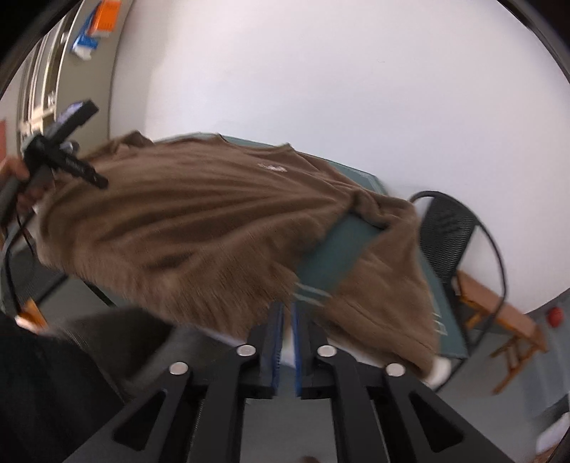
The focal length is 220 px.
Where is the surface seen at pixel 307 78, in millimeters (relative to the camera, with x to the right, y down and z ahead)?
(72, -617, 635)

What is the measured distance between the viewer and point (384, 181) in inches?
30.45

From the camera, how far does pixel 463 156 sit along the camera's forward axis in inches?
23.58

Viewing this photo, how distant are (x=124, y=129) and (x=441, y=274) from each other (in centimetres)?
172.3

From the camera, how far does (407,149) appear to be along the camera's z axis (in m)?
0.682

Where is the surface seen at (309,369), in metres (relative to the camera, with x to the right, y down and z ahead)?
(0.008, 0.043, 0.069)

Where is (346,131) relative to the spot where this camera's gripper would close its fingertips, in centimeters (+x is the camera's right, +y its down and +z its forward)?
(21.4, -46.1, 58.8)

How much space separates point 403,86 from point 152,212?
844 millimetres

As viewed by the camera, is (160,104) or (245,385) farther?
(160,104)

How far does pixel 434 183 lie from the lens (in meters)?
0.714

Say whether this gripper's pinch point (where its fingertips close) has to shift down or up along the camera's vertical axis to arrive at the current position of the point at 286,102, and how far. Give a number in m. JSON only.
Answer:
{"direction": "up", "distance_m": 0.578}

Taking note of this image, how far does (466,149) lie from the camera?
57.7cm

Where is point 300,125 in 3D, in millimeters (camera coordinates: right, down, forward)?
(46, -460, 743)

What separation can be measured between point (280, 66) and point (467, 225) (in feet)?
3.148

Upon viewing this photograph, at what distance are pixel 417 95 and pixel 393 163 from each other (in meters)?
0.295

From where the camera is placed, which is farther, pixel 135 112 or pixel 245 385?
pixel 135 112

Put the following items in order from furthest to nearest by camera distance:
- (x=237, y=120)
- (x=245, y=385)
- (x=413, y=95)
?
(x=237, y=120) → (x=413, y=95) → (x=245, y=385)

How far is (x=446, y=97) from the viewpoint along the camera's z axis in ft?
1.642

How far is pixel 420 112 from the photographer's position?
1.908 feet

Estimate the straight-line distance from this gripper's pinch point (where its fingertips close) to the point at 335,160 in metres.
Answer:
0.775

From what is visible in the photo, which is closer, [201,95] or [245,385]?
[245,385]

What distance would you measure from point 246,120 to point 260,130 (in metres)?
0.071

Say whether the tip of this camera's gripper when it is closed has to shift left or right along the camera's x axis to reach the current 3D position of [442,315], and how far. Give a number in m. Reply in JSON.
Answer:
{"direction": "right", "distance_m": 0.178}

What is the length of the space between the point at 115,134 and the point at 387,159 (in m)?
1.389

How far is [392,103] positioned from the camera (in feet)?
1.993

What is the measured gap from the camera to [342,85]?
622mm

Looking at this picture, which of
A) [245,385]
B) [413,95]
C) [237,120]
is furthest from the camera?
[237,120]
